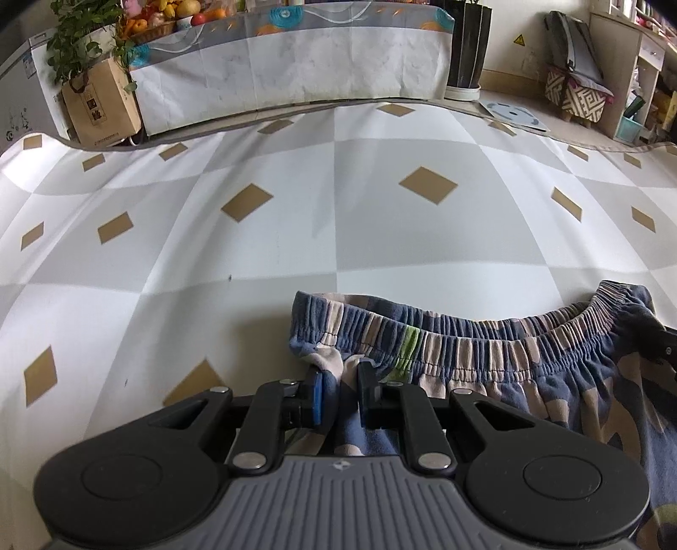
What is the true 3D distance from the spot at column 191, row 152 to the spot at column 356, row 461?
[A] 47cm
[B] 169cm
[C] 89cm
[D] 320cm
A
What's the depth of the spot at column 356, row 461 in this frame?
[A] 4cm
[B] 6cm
B
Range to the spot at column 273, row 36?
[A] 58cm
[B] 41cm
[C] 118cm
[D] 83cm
D
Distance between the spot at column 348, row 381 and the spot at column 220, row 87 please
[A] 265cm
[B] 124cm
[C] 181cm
B
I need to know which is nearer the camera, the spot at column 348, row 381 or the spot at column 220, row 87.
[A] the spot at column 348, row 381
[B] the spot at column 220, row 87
A
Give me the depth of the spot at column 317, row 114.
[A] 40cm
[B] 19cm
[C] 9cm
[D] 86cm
A
